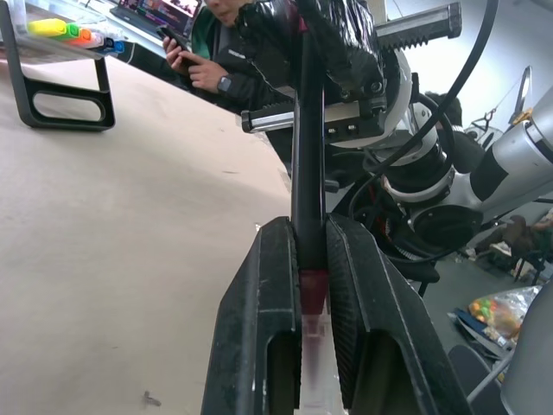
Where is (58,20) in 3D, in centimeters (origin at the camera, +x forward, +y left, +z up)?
(26.3, 16.9, 14.8)

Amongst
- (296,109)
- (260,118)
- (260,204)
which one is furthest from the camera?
(260,204)

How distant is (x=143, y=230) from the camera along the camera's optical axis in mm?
221

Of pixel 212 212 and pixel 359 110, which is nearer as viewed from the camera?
pixel 359 110

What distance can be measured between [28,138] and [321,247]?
251mm

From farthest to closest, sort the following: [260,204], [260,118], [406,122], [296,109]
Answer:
[260,204], [406,122], [260,118], [296,109]

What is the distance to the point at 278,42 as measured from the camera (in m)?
0.101

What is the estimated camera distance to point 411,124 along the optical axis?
26.8 cm

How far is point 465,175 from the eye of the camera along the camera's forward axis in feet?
0.982

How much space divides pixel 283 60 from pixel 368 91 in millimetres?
38

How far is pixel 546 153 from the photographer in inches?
9.96

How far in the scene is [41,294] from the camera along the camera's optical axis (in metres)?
0.146

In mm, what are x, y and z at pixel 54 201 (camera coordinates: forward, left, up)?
(200, 131, 5)

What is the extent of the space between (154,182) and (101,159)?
44 mm

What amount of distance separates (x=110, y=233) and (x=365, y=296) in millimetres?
181

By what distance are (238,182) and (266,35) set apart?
276mm

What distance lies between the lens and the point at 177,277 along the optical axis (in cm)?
20.0

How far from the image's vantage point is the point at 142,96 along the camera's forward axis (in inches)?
17.92

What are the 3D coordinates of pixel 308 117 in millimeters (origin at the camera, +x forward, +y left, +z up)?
(103, -10, 28)

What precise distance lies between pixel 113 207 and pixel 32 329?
10.5cm

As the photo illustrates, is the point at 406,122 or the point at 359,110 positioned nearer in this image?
the point at 359,110

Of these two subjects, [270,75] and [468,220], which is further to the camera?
[468,220]

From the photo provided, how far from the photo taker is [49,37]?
26.7 centimetres
